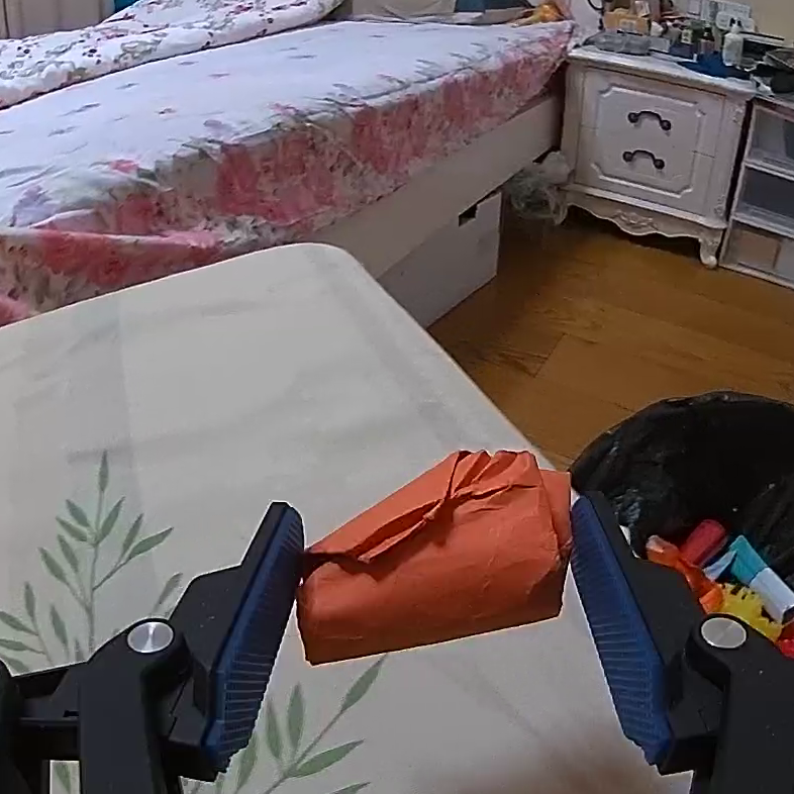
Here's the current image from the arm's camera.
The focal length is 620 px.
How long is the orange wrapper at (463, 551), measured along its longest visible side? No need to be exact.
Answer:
5 centimetres
